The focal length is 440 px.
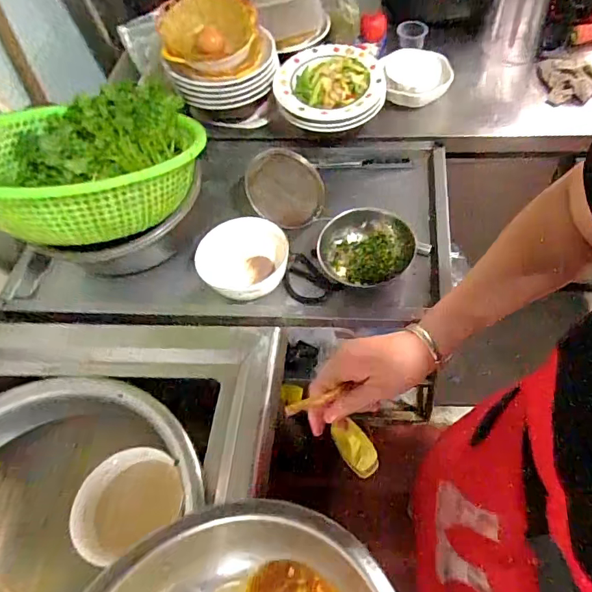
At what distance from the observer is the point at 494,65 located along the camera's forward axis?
1019 mm

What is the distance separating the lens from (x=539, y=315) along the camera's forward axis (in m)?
0.378

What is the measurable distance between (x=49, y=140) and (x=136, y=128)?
0.145 m

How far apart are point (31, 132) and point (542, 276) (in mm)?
881

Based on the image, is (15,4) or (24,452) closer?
(24,452)

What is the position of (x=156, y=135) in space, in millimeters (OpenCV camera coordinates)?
(-243, -298, 865)

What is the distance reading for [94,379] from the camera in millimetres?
753

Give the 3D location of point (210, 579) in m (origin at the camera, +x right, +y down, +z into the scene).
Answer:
(-0.068, 0.247, 0.419)

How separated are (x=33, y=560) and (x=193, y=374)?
31.9 cm

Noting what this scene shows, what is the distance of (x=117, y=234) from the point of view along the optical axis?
0.740 m

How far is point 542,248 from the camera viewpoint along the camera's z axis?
1.243 feet

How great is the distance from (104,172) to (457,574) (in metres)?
0.787

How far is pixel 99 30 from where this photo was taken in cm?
127.4

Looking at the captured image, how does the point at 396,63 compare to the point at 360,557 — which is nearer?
the point at 360,557

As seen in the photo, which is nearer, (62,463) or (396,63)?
(62,463)

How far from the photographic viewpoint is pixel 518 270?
15.42 inches

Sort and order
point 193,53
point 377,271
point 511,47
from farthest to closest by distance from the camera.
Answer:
point 511,47 → point 193,53 → point 377,271

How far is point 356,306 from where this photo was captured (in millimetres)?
766

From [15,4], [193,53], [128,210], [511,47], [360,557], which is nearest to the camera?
[360,557]

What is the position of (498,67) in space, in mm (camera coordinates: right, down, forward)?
(512, -577, 1021)

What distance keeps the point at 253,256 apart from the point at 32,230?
1.044 ft

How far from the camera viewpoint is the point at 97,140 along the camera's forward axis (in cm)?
85.7

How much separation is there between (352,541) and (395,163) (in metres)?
0.739
